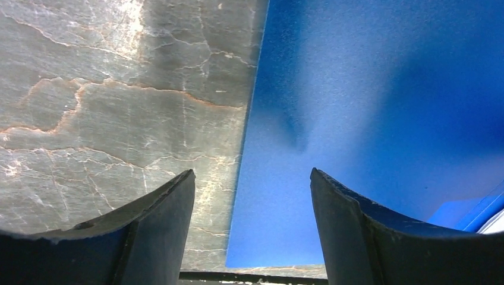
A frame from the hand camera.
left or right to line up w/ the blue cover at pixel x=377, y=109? Should be right.
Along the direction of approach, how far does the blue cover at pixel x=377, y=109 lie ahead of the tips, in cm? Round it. Still 4 cm.
